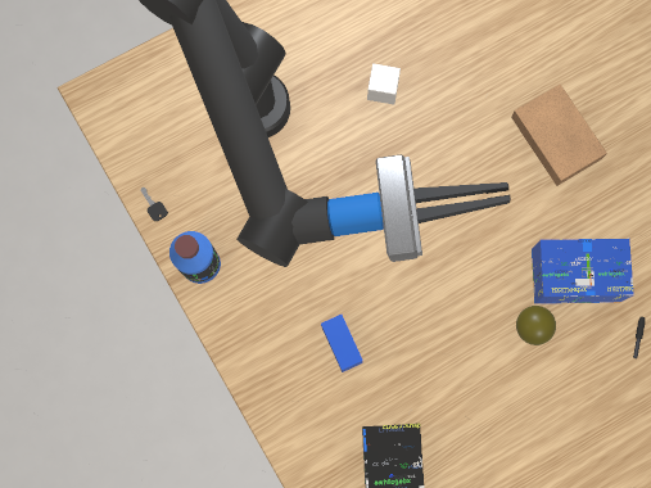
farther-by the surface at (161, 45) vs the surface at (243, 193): 25 cm
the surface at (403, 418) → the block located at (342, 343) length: 14 cm
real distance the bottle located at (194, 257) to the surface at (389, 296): 29 cm
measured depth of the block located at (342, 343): 124 cm
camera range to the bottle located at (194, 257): 121 cm
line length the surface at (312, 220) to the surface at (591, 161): 45 cm
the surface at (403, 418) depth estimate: 126 cm
